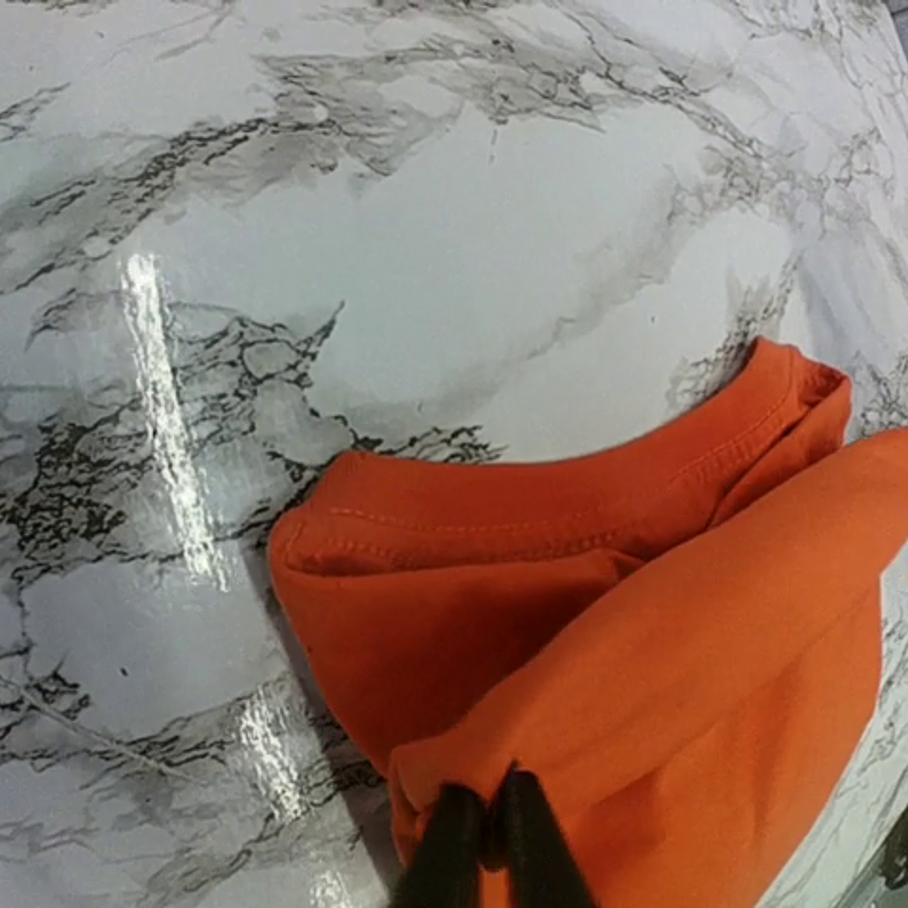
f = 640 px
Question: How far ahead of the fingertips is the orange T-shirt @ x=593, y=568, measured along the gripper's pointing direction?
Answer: ~8.2 cm

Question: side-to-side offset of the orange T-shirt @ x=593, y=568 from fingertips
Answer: right 2.7 cm

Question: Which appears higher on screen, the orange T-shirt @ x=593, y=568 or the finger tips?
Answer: the orange T-shirt @ x=593, y=568

